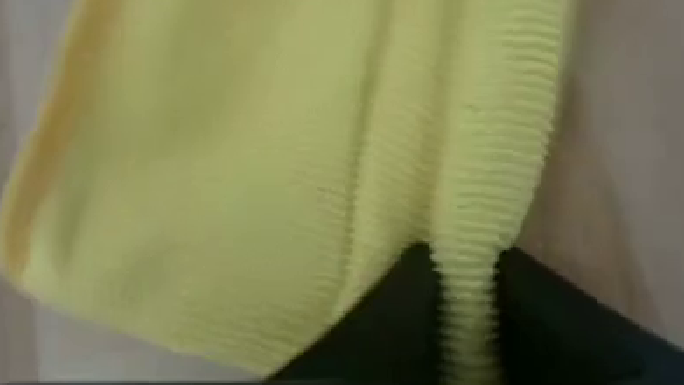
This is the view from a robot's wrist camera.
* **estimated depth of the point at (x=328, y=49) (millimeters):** 119
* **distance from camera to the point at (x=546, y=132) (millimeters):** 100
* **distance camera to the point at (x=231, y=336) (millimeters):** 119
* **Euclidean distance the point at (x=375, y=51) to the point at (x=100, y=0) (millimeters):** 70
